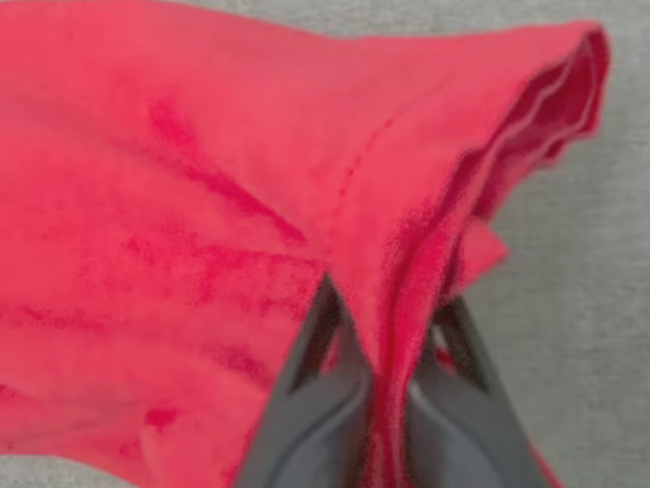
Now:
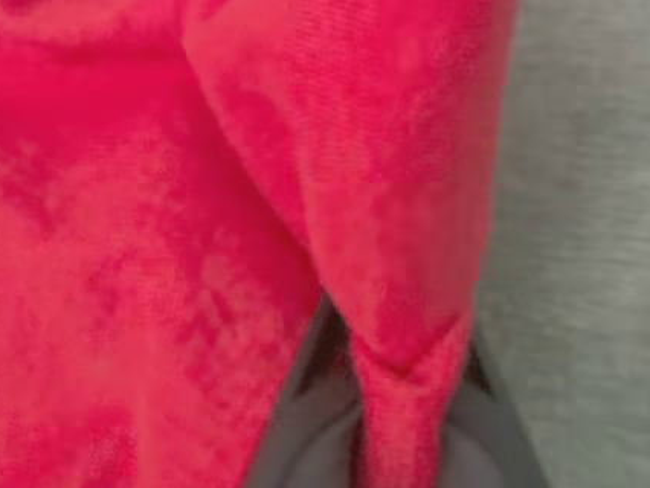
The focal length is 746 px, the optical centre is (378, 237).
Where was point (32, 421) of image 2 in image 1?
out of view
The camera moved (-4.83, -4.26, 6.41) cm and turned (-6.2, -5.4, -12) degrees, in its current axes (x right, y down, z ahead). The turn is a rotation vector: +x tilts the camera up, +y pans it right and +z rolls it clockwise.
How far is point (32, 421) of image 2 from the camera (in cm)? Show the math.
Same point in image 1: out of view, so can't triangulate
Depth by eye ~ 16.6 cm
